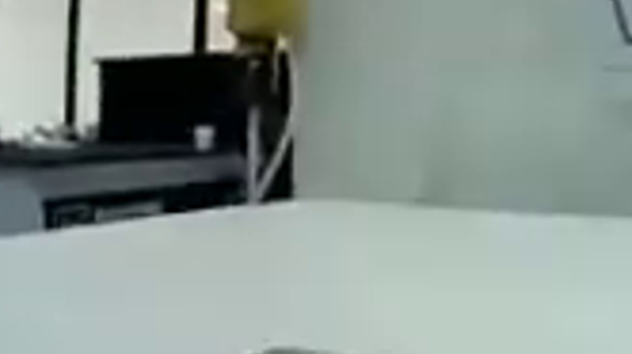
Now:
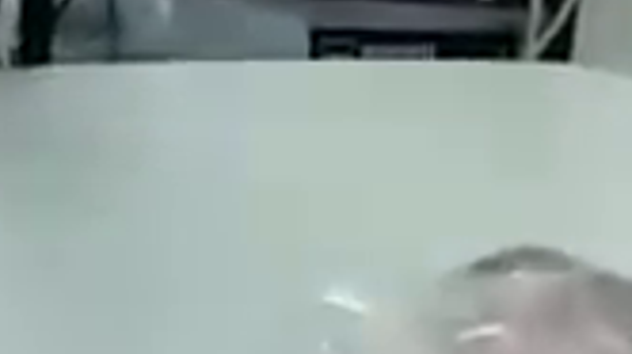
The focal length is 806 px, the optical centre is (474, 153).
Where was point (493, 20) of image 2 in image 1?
[214, 170]
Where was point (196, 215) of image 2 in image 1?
out of view
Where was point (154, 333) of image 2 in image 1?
out of view
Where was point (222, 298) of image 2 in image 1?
out of view
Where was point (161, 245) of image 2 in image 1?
out of view
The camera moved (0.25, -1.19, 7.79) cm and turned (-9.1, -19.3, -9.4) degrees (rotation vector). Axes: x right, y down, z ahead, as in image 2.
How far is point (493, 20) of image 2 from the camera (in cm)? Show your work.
Match in image 1: (214, 170)
Lens distortion: too large to triangulate
Depth by eye ≈ 275.5 cm
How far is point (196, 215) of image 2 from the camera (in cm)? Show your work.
Match in image 1: out of view, so can't triangulate
Depth by eye ≈ 34.5 cm
